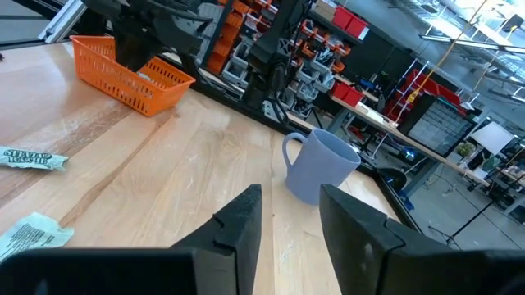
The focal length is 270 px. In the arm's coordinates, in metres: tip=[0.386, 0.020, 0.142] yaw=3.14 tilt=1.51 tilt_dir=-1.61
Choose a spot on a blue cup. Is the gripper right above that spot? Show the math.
Blue cup: at (320, 168)
Going straight down, the gripper lands: below the image
Error right in the image ≈ 0.119 m
Error up in the image ≈ 0.248 m
Image right, in the arm's axes = (cos(yaw), sin(yaw)) = (cos(3.14), sin(3.14)) = (-1.000, 0.002)
Image up, in the arm's axes = (-sin(yaw), cos(yaw)) = (-0.002, -1.000)
Move = error right × image right + error up × image up = 0.119 × (-1.000, 0.002) + 0.248 × (-0.002, -1.000) = (-0.119, -0.248) m
Goal = tip + move = (0.386, 0.020) + (-0.119, -0.248) = (0.267, -0.228) m
Length of the move = √((-0.119)² + (-0.248)²) = 0.275 m
Lined up (within 0.02 m)? 0.275 ≥ 0.02, so no
